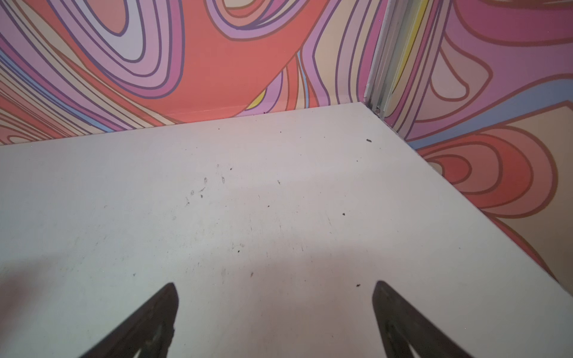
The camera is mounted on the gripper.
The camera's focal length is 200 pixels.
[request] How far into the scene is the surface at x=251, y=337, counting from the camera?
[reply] 5.8 inches
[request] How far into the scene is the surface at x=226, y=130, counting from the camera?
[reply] 14.0 inches
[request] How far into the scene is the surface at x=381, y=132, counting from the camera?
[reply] 13.4 inches
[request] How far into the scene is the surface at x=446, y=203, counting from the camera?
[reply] 9.1 inches
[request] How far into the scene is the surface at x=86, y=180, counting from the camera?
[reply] 10.7 inches
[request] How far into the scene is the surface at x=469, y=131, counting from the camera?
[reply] 10.8 inches
